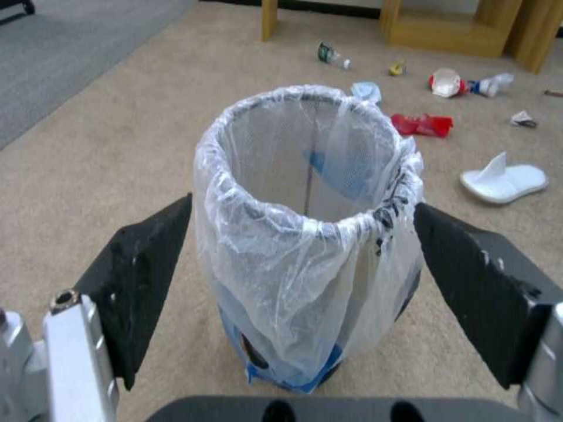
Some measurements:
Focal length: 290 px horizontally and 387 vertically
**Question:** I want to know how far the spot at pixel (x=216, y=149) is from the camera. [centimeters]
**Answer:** About 32.8 centimeters.

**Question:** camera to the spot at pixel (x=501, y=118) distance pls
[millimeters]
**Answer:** About 1036 millimeters.

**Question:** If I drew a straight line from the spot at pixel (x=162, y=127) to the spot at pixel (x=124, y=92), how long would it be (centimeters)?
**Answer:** About 28.3 centimeters.

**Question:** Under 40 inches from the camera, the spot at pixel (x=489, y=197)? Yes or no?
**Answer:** Yes.

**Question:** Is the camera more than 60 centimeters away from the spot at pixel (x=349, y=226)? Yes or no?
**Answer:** No.

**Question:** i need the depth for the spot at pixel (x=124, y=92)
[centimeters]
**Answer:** About 102.9 centimeters.

